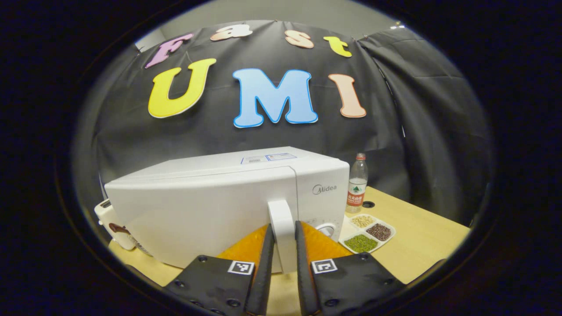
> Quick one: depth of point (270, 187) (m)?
0.146
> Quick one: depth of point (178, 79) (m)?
0.401
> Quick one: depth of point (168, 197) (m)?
0.123
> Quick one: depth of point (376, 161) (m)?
0.644
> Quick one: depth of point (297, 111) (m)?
0.549
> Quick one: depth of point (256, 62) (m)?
0.478
